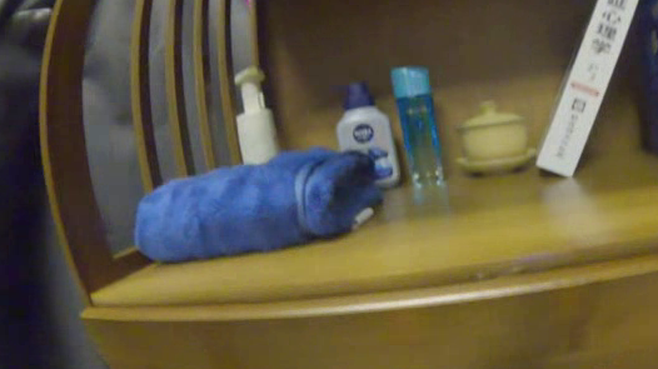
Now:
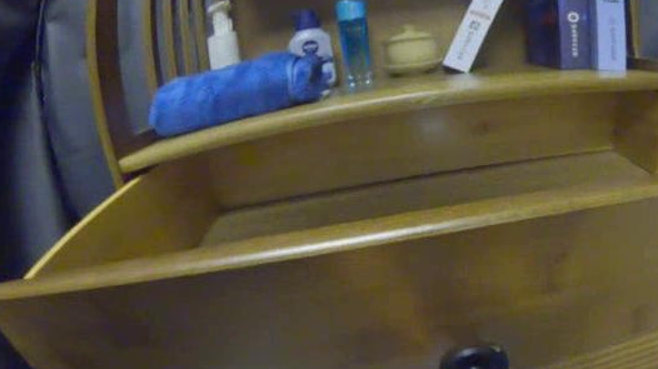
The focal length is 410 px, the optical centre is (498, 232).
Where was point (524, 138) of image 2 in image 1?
hidden
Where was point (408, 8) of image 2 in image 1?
[489, 77]
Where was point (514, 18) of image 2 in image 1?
[624, 87]
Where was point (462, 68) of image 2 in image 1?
[563, 170]
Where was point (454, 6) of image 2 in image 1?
[550, 75]
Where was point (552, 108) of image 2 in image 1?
out of view
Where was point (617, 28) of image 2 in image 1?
out of view
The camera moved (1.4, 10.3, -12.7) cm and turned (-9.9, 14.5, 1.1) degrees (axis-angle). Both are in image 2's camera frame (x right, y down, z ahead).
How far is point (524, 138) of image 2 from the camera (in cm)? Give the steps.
Same point in image 1: hidden, so can't triangulate
Depth by eye ≈ 45.8 cm
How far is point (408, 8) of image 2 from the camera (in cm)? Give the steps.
Same point in image 1: (489, 77)
Lens distortion: too large to triangulate
Depth by eye ≈ 52.8 cm
